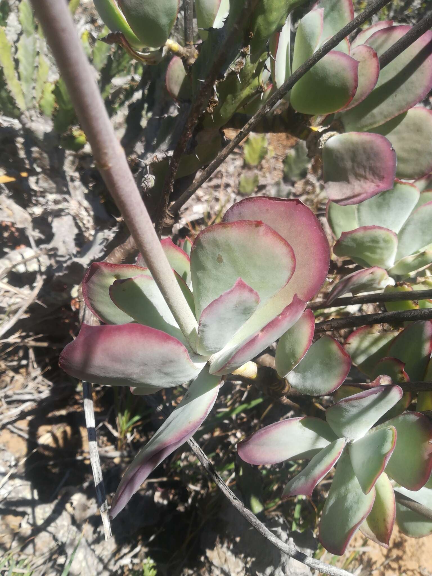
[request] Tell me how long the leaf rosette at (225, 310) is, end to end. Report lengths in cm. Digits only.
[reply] 18.9
